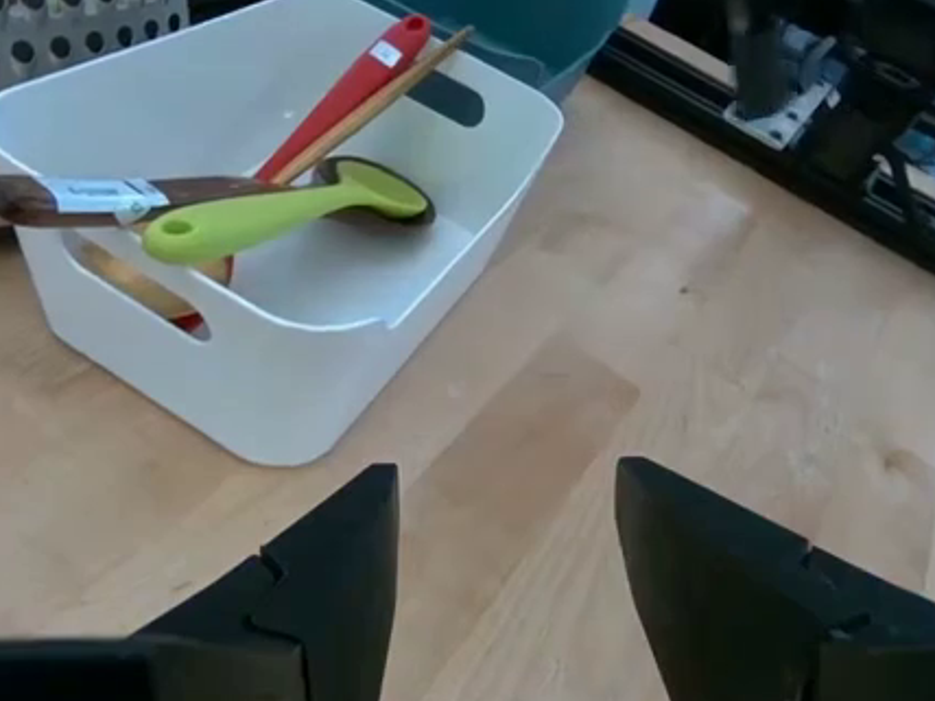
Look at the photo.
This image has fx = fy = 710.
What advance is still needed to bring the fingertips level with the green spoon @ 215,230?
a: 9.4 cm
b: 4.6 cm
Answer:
a
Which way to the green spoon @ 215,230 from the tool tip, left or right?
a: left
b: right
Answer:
a
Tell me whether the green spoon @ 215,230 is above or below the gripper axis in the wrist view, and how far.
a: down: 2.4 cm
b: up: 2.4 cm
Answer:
b
